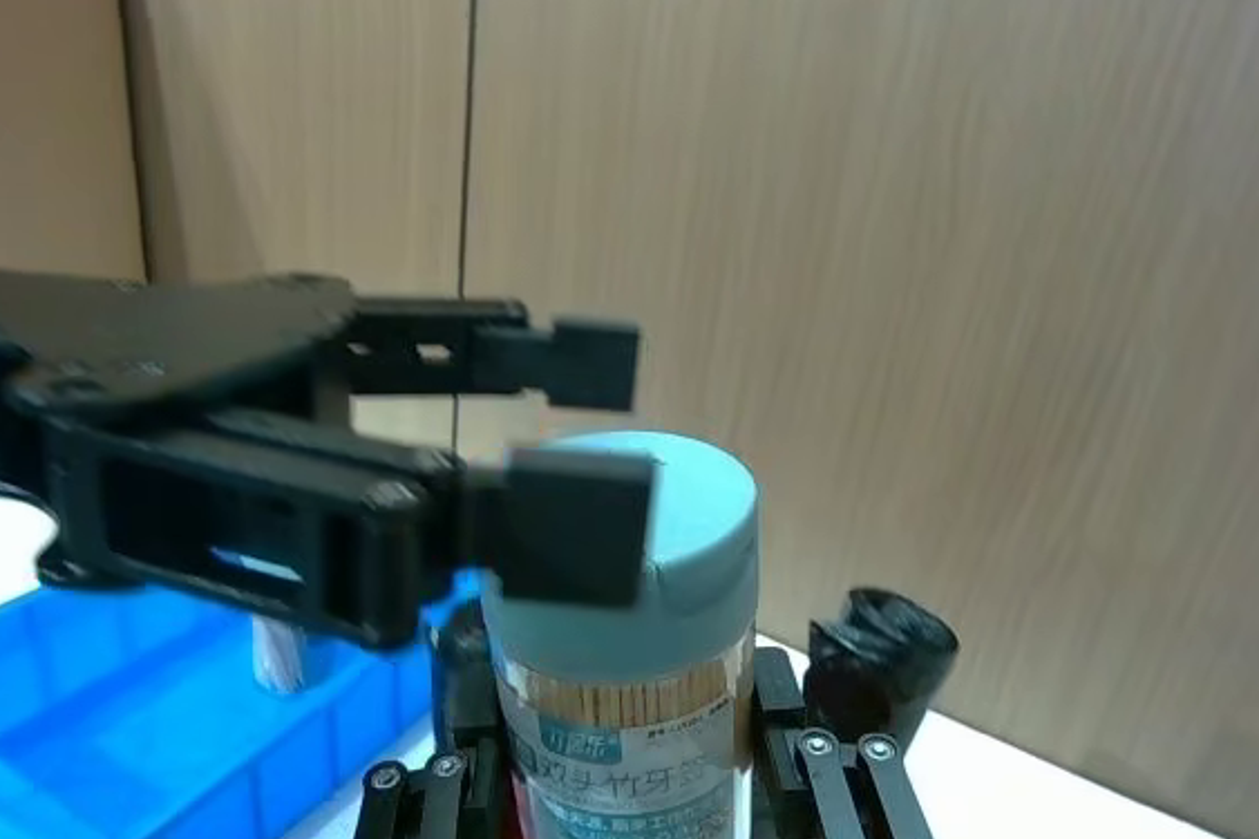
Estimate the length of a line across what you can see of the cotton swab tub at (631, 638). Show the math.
True span ~ 4.0 cm
Opposite edges: (493, 655), (752, 655)
Span in the image = 752 - 493 = 259 px
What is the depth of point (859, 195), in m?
0.493
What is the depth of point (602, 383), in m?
0.183
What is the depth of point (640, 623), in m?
0.118
